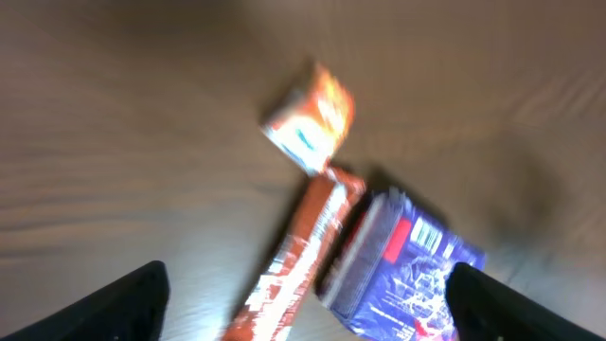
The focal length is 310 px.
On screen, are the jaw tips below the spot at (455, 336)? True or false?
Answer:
False.
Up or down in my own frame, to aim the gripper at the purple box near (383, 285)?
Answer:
Move the gripper down.
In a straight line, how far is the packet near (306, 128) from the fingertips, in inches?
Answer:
6.4in away.
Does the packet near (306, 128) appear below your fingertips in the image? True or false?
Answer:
False.
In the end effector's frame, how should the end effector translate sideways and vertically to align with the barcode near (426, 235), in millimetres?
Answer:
You'd move 106mm to the right and 95mm down.
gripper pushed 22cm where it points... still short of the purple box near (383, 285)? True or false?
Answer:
False.
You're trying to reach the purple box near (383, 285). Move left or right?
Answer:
Looks like right.
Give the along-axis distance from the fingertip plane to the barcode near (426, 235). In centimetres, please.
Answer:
Roughly 14.5cm ahead of the tips.
